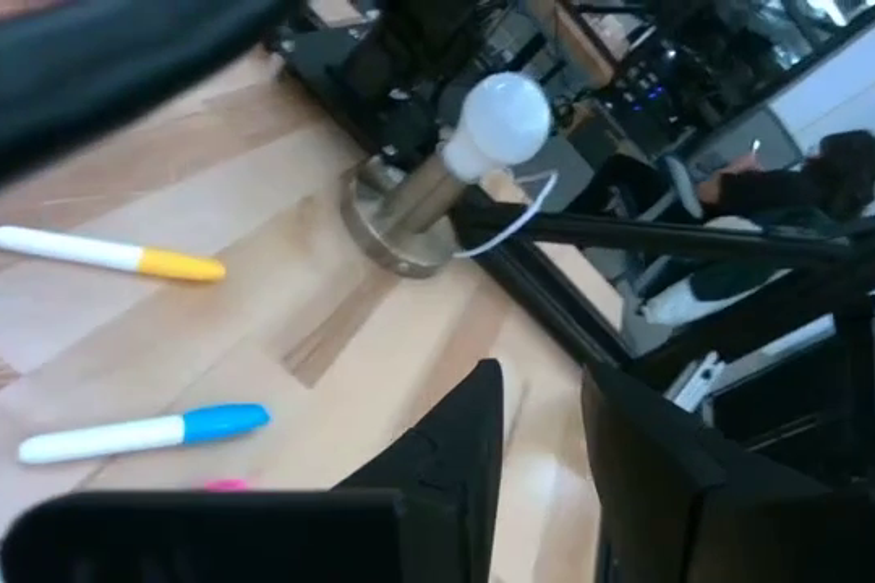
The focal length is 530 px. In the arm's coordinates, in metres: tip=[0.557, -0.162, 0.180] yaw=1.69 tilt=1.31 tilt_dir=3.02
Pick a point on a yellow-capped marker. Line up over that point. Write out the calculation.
Yellow-capped marker: at (145, 259)
Where the gripper would land: below the picture
Gap right in the picture ~ -0.093 m
Gap up in the picture ~ 0.130 m
Picture right, in the arm's axes = (cos(yaw), sin(yaw)) = (cos(1.69), sin(1.69)) = (-0.119, 0.993)
Picture up, in the arm's axes = (-sin(yaw), cos(yaw)) = (-0.993, -0.119)
Move = gap right * picture right + gap up * picture up = -0.093 * (-0.119, 0.993) + 0.130 * (-0.993, -0.119) = (-0.118, -0.108) m
Target = tip + move = (0.557, -0.162) + (-0.118, -0.108) = (0.439, -0.270) m
Distance to move = sqrt((-0.118)**2 + (-0.108)**2) = 0.160 m
Already lined up (within 0.02 m)? 0.160 >= 0.02, so no
